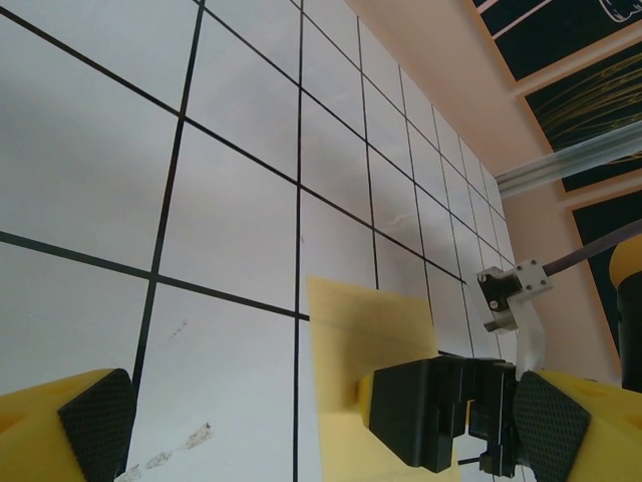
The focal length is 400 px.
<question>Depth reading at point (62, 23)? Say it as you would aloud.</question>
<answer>Nineteen centimetres</answer>
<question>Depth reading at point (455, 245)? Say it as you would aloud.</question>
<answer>Fifty-three centimetres</answer>
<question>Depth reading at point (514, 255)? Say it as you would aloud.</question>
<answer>Eighty-one centimetres</answer>
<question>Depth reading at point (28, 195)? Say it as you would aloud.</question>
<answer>Sixteen centimetres</answer>
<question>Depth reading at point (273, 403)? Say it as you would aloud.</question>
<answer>Twenty-two centimetres</answer>
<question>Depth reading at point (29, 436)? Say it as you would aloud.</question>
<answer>Six centimetres</answer>
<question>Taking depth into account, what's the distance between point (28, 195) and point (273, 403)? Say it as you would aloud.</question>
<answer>Sixteen centimetres</answer>
